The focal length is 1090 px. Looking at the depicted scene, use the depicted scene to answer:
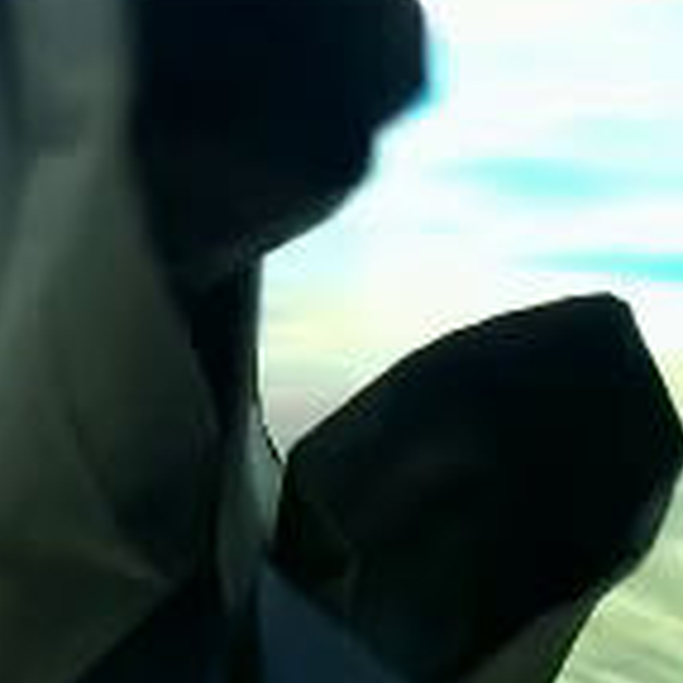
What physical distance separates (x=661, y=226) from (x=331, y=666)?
30.8cm

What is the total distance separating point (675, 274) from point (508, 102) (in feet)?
0.295

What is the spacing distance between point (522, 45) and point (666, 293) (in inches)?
4.27

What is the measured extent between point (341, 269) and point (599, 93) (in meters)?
0.113

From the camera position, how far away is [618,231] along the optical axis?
1.344ft

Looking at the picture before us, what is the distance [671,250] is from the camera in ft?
1.313

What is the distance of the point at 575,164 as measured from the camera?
418 millimetres

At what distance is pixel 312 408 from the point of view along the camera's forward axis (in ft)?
1.484

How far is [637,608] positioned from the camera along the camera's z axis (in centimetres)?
39.1

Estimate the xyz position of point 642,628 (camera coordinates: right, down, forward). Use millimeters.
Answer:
(104, 100, 390)

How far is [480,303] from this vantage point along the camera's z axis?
42.7 cm

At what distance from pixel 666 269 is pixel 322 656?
303 mm

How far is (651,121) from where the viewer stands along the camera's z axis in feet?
1.349

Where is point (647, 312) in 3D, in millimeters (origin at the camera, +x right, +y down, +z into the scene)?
(106, -9, 402)

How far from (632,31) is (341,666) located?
0.344 m

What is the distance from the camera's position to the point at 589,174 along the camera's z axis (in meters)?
0.416

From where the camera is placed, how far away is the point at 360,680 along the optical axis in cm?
12.0

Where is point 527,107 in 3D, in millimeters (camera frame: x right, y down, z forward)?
(68, -86, 427)
